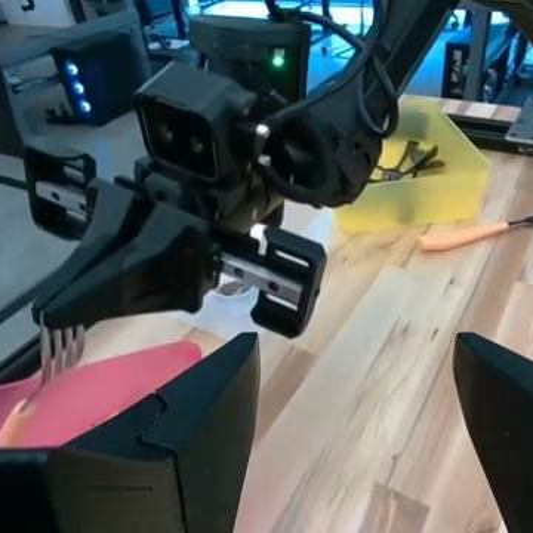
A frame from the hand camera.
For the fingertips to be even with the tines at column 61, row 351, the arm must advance 9.5 cm.
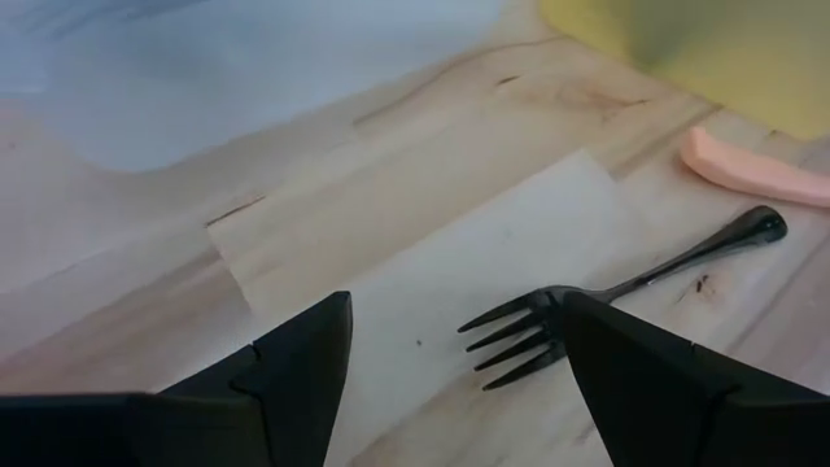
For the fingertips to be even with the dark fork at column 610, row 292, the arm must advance 4.1 cm.
